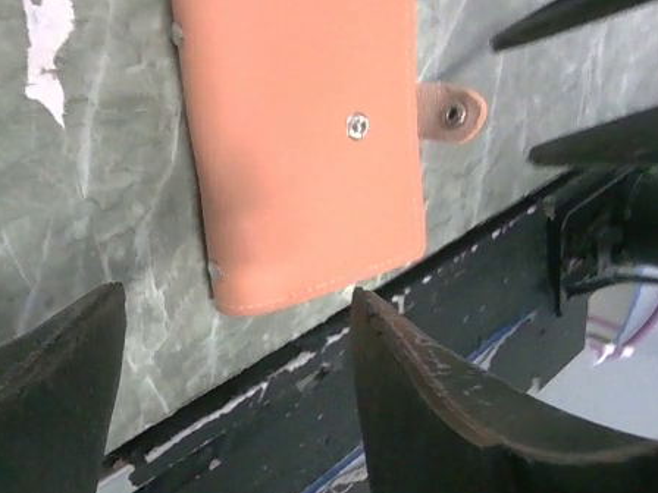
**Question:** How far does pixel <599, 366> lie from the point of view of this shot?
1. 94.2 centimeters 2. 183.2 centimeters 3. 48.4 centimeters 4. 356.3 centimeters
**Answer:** 3.

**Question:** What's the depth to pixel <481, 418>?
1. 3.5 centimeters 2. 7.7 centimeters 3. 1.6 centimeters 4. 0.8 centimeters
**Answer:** 2.

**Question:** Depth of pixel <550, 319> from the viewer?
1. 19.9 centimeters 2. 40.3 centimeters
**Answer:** 2.

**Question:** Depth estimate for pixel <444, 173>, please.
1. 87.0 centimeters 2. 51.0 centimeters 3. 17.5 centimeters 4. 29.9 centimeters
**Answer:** 4.

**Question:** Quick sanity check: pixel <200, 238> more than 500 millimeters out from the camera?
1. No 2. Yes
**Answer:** 1.

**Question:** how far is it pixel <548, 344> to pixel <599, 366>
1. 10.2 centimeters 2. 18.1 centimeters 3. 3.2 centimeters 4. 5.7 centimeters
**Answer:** 1.

